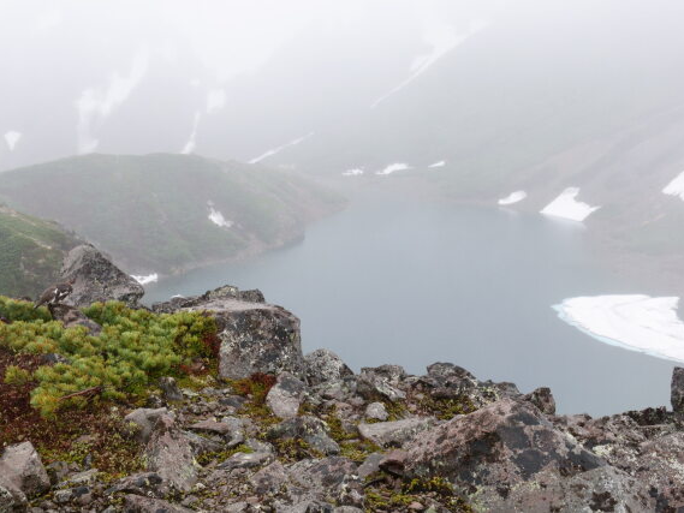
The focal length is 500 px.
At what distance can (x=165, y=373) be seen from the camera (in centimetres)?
1159

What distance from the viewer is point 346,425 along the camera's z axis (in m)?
10.6

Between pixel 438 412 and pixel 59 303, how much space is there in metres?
10.6

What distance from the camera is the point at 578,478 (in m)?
6.74

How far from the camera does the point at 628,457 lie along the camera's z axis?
898 centimetres

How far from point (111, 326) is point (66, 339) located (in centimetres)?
119

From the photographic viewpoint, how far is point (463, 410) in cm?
1270

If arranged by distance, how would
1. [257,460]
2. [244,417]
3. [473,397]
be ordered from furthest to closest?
[473,397] > [244,417] > [257,460]

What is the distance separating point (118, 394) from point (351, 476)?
16.9 ft

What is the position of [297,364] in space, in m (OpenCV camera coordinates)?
(-1.25, 3.04, 13.90)

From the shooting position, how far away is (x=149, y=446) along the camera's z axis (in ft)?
26.4

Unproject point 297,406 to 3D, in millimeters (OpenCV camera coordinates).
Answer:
(-1002, 3386, 11176)

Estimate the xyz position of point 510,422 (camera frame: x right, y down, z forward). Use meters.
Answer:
(2.50, 2.47, 7.39)

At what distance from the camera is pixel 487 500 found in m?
6.86

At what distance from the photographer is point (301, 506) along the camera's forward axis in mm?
6372

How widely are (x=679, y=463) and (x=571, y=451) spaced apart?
3.04m

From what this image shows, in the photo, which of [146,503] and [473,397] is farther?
[473,397]

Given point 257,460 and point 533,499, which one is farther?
point 257,460

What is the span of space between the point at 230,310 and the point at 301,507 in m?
8.29

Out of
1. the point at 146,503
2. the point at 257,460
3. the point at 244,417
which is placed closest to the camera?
the point at 146,503

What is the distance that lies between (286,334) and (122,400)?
16.4 feet

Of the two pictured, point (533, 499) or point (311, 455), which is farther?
point (311, 455)

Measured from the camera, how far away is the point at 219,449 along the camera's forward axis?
28.6 feet
